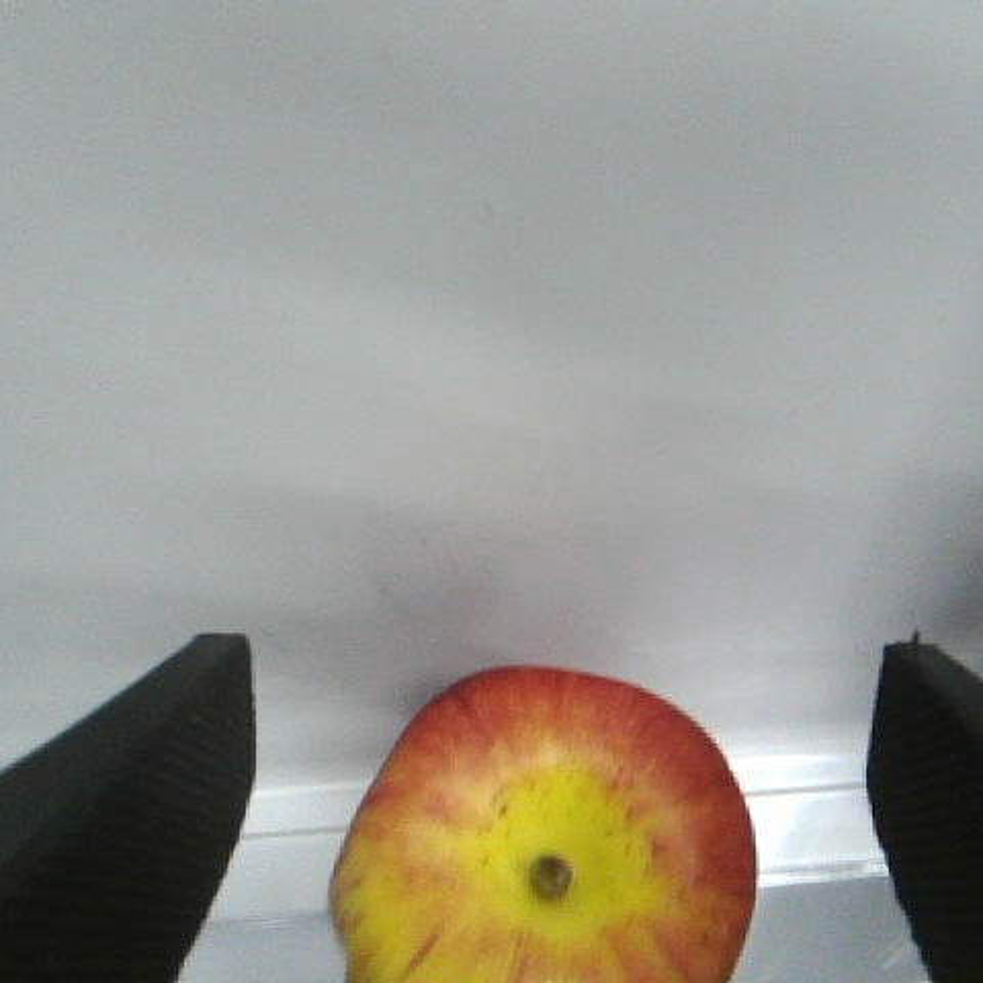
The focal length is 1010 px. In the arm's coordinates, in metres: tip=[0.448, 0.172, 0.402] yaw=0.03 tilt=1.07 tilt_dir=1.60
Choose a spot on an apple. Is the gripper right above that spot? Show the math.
Apple: at (553, 824)
Spot straight below the gripper: (560, 881)
Gap right in the image ≈ -0.002 m
Gap up in the image ≈ 0.009 m
Image right, in the arm's axes = (cos(yaw), sin(yaw)) = (cos(0.03), sin(0.03)) = (1.000, 0.030)
Image up, in the arm's axes = (-sin(yaw), cos(yaw)) = (-0.030, 1.000)
Move = gap right × image right + gap up × image up = -0.002 × (1.000, 0.030) + 0.009 × (-0.030, 1.000) = (-0.002, 0.009) m
Target = tip + move = (0.448, 0.172) + (-0.002, 0.009) = (0.446, 0.181) m
Length of the move = √((-0.002)² + 0.009²) = 0.009 m
Lined up (within 0.02 m)? 0.009 < 0.02, so yes
